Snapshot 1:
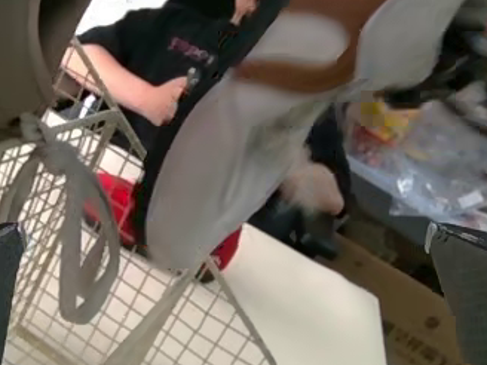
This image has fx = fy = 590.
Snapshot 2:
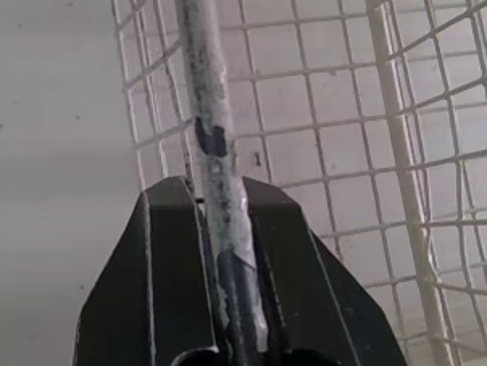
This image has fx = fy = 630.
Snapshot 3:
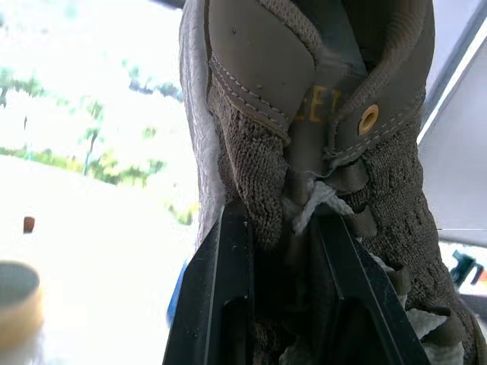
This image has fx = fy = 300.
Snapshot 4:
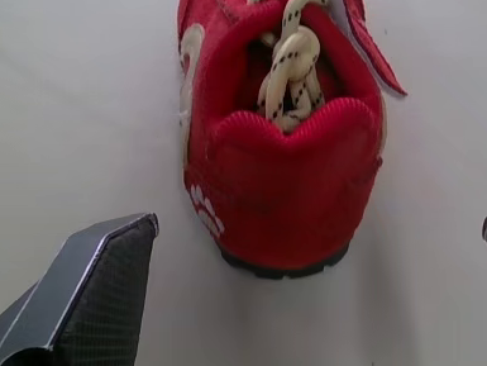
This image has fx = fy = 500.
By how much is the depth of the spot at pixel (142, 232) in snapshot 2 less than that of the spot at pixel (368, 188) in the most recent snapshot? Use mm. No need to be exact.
55 mm

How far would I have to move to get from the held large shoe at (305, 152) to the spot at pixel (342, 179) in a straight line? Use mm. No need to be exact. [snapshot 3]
13 mm

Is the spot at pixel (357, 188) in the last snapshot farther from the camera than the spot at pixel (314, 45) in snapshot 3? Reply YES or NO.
YES

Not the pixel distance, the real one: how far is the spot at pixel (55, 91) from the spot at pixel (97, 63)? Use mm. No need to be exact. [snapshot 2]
13 mm

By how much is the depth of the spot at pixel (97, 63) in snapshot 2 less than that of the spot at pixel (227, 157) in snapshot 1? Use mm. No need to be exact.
31 mm

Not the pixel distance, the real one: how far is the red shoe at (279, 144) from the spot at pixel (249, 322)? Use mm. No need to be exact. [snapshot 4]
60 mm

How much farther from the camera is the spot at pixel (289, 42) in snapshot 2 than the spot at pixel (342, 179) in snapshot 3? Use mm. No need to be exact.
93 mm

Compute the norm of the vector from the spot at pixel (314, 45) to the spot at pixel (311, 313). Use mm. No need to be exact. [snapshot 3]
69 mm

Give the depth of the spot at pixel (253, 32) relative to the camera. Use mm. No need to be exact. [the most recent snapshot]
117 mm

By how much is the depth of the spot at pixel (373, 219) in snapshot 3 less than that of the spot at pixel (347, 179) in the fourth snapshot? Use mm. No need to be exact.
32 mm

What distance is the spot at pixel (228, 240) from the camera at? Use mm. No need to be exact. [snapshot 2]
69 mm

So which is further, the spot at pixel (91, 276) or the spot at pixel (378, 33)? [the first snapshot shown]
the spot at pixel (91, 276)

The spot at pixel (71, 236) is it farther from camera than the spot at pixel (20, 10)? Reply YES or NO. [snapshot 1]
YES

